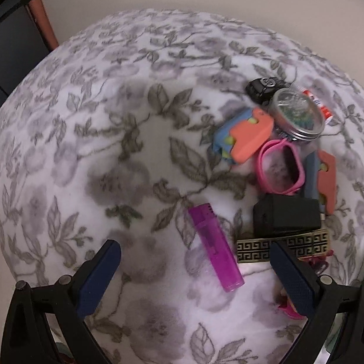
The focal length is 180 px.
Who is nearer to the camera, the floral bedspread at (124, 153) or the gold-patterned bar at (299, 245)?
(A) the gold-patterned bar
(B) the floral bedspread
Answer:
A
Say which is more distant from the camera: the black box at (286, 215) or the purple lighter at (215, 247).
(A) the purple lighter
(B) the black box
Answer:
A
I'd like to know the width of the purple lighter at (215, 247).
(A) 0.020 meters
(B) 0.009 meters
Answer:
A
